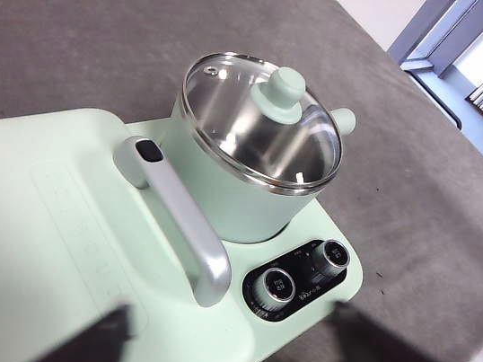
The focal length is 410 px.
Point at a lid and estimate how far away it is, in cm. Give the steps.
Pixel: (254, 114)
Opposite edges: (182, 88), (340, 155)
Apparent span = sqrt((340 - 182)^2 + (155 - 88)^2) = 172 px
Physical span ≈ 15.2 cm
Depth = focal length * physical span / apparent span = 410 * 15.2 / 172 = 36.2 cm
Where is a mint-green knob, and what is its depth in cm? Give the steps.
Pixel: (277, 96)
Opposite edges: (270, 77), (299, 119)
Apparent span = sqrt((299 - 270)^2 + (119 - 77)^2) = 51 px
Physical span ≈ 4.2 cm
Depth = focal length * physical span / apparent span = 410 * 4.2 / 51 = 33.8 cm
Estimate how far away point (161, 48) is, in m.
0.602
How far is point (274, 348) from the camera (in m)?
0.339
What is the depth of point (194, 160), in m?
0.330
